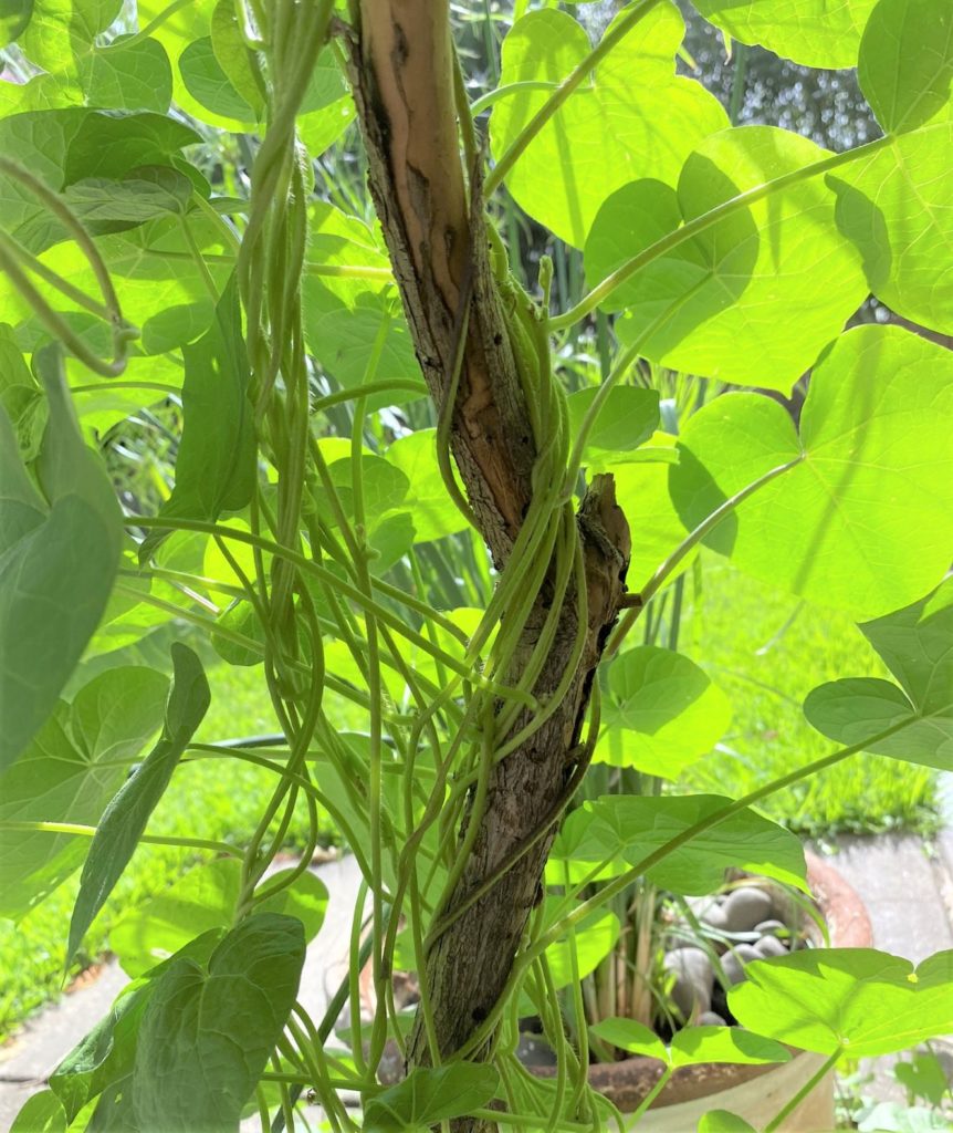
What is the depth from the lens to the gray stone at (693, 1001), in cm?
60.0
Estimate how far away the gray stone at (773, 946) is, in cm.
63.5
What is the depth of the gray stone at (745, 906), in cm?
70.1
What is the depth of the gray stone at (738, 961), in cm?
62.6
